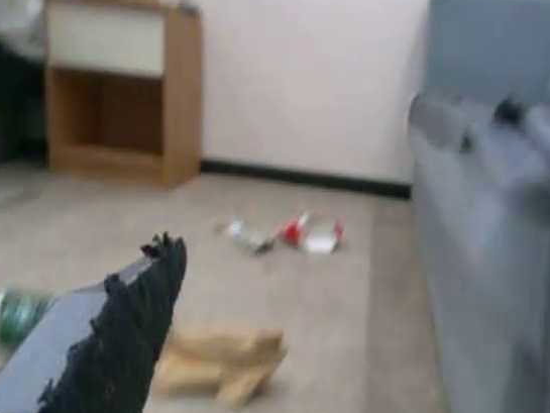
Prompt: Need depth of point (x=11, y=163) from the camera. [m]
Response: The distance from the camera to point (x=11, y=163) is 1.86 m.

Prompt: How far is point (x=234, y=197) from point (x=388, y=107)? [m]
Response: Taking depth into account, point (x=234, y=197) and point (x=388, y=107) are 0.62 m apart.

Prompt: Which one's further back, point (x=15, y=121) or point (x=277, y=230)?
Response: Of point (x=15, y=121) and point (x=277, y=230), the one farther from the camera is point (x=15, y=121).

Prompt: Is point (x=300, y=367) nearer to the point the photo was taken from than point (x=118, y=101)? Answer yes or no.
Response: Yes

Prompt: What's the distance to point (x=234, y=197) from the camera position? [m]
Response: Seen from the camera, point (x=234, y=197) lies at a depth of 1.69 m.

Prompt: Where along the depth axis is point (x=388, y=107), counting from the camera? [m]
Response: Relative to the camera, point (x=388, y=107) sits at a depth of 1.82 m.

